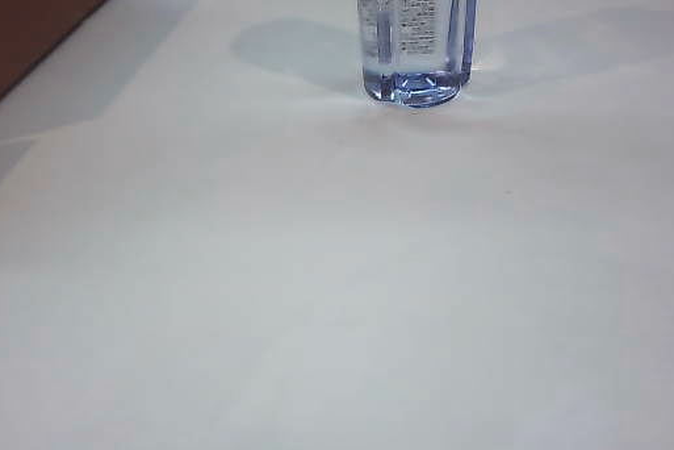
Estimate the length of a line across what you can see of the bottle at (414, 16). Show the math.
Real size ≈ 6.0 cm
Edge pixels: (359, 16), (473, 16)
Apparent size = 473 − 359 = 114 px
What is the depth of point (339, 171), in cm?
30.0
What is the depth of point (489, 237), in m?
0.256
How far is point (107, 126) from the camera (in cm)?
35.3
